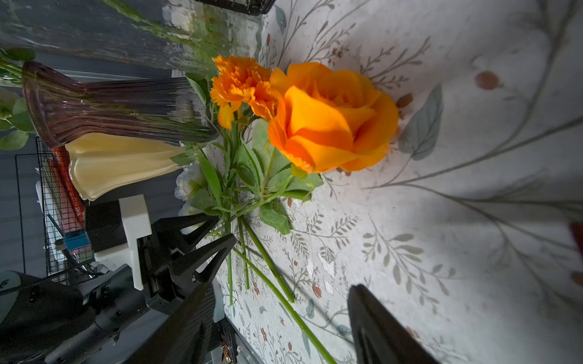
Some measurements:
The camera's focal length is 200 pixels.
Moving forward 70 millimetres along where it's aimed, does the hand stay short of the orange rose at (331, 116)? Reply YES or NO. NO
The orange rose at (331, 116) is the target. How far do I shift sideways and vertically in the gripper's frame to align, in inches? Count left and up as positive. [-0.8, 2.8]
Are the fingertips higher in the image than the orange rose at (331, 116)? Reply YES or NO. NO
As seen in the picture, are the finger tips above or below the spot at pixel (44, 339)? above
